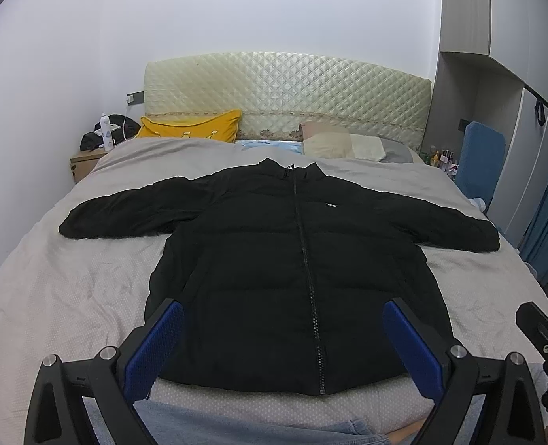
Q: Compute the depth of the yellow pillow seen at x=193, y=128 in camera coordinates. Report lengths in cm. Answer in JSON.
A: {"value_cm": 118.8}
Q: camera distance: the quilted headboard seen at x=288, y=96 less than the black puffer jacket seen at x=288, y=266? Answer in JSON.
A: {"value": false}
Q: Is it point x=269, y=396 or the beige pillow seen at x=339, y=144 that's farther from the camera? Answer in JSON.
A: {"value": "beige pillow seen at x=339, y=144"}
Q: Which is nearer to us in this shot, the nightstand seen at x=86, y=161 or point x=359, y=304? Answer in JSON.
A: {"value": "point x=359, y=304"}
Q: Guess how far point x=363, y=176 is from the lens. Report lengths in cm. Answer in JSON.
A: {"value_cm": 87.0}
